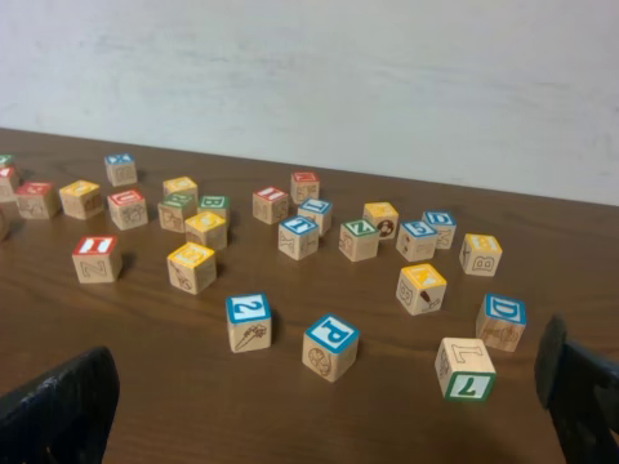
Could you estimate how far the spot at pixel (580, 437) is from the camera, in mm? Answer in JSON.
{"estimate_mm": 81}
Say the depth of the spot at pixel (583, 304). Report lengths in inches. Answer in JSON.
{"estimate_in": 15}
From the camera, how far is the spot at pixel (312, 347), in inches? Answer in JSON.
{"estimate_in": 12}
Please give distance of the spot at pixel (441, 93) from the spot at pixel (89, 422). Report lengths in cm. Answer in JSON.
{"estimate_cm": 55}
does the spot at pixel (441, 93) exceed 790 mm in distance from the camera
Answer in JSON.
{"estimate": false}
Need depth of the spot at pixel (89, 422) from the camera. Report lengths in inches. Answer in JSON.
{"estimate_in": 3}
